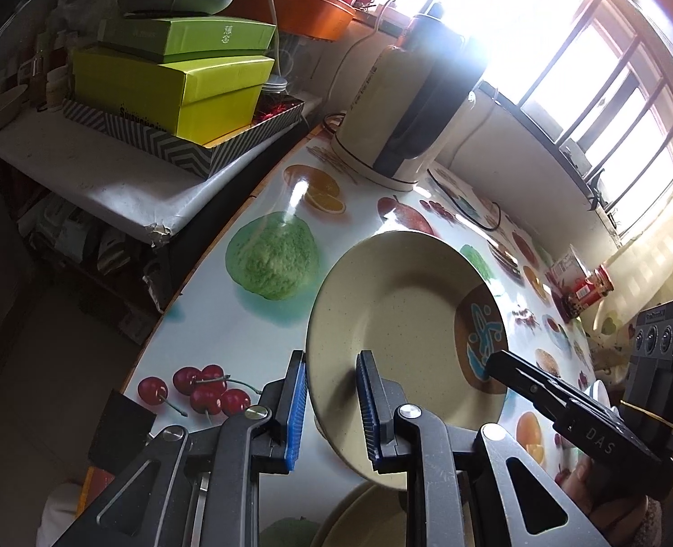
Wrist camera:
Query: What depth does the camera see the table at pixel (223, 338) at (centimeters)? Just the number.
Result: 16.4
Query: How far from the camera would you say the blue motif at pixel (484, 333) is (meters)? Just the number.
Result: 0.169
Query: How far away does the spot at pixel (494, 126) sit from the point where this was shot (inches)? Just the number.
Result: 18.7
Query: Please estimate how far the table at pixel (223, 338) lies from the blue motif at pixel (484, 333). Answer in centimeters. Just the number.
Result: 17.6
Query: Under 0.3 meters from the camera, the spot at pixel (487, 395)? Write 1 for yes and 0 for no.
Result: 1
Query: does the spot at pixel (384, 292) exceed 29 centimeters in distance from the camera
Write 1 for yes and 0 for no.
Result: 0
